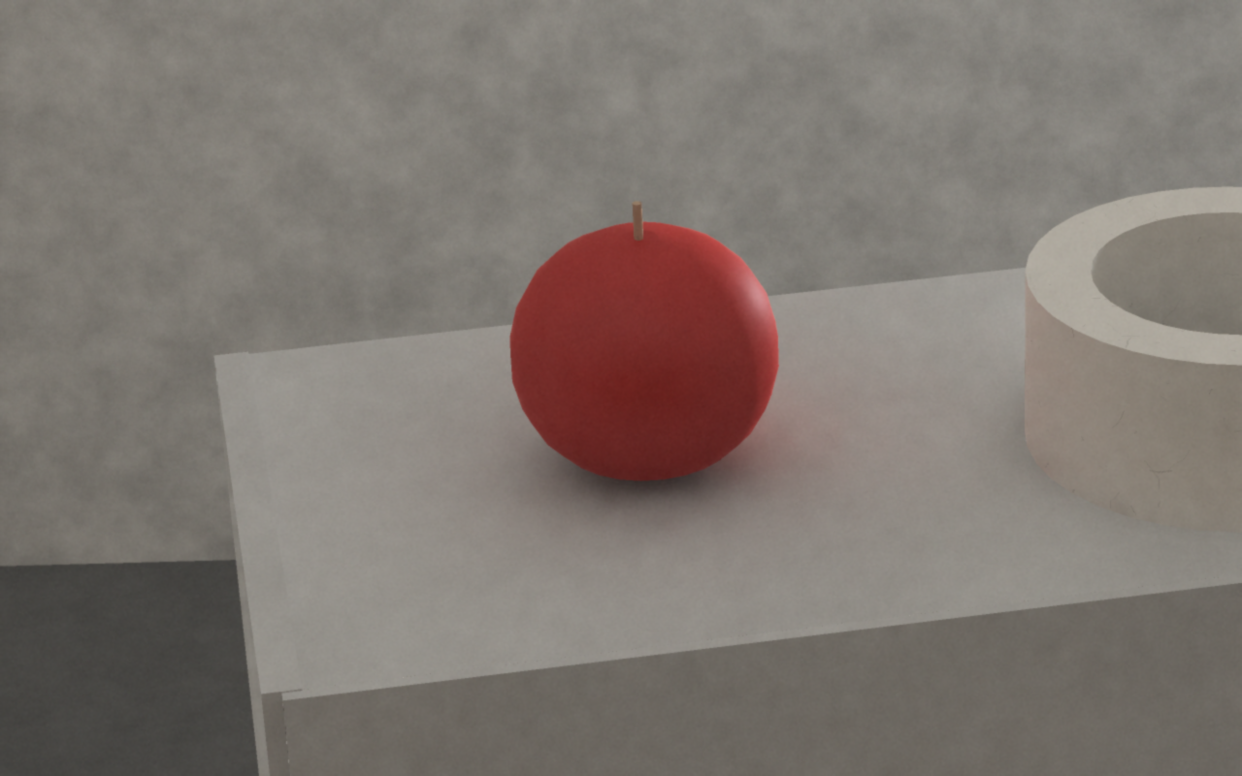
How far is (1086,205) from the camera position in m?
3.498

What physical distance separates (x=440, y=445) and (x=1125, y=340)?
0.193 m

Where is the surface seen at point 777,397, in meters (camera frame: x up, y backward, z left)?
(-0.003, -1.019, -0.044)

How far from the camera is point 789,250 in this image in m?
3.528

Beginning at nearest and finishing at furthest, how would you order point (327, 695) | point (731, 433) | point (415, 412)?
point (327, 695), point (731, 433), point (415, 412)

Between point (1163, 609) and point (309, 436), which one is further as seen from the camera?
point (309, 436)

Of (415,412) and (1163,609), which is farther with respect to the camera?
(415,412)

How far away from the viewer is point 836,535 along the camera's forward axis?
94.7cm

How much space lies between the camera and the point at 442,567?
0.941m

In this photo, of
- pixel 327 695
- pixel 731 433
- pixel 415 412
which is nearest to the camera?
pixel 327 695

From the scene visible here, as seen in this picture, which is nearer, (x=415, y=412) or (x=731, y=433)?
(x=731, y=433)

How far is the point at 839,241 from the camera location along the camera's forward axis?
3.522 meters

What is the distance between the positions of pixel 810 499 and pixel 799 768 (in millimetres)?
81

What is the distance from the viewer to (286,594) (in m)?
0.932

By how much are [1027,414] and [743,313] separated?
87 millimetres

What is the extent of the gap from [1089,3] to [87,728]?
3.789 ft

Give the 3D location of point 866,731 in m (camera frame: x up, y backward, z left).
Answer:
(-0.086, -0.918, -0.061)

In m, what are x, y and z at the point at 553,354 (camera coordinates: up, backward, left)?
(0.009, -0.947, 0.017)

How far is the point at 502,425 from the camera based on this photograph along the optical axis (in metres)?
1.011

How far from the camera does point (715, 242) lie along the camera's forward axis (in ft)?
3.172

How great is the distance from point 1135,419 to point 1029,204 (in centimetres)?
258.4

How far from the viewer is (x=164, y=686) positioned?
3487mm

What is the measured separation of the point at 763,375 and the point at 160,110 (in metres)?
2.579
